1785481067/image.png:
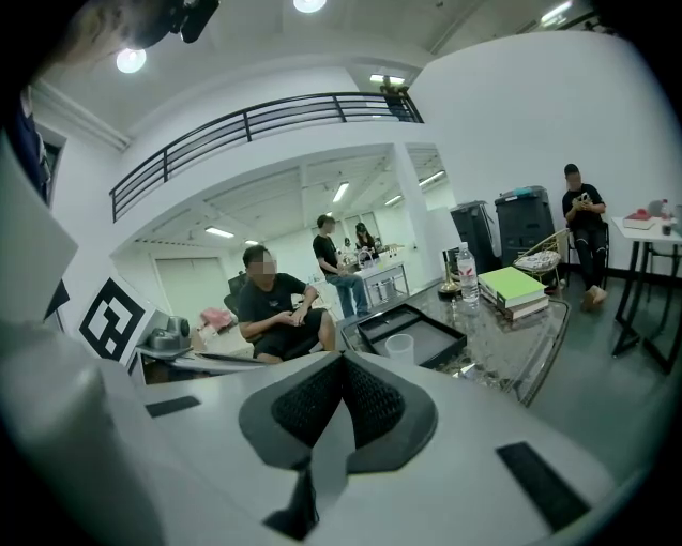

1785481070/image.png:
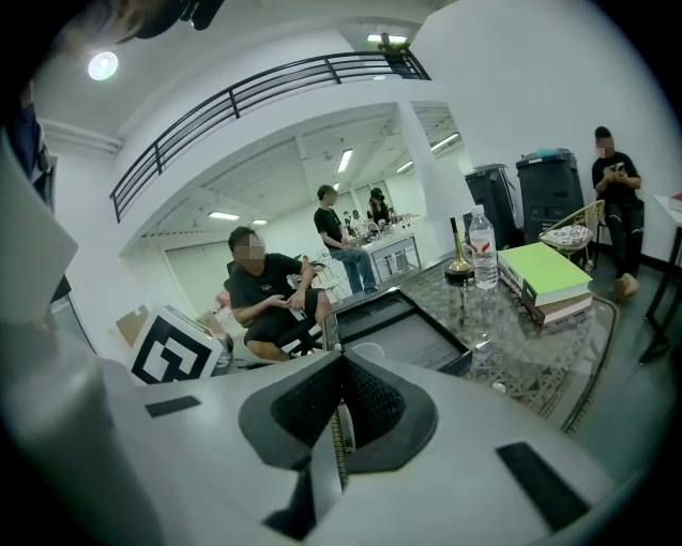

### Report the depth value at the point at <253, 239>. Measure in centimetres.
Approximately 91 cm.

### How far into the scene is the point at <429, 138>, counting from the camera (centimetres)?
Approximately 326 cm.

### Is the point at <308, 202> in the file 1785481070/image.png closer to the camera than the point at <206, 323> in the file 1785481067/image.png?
Nope.

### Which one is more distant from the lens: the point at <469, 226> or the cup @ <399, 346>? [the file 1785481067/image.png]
The point at <469, 226>.

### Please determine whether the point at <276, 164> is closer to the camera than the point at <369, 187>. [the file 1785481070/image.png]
Yep.

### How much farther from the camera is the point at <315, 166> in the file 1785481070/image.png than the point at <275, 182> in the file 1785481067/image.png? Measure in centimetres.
65 cm.

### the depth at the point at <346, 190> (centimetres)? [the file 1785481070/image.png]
Approximately 574 cm.

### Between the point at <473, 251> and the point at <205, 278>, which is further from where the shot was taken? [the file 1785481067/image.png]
The point at <205, 278>.

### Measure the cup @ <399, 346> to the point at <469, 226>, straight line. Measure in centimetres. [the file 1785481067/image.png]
Approximately 206 cm.

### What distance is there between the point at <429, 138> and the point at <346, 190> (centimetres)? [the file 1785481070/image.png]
Approximately 333 cm.

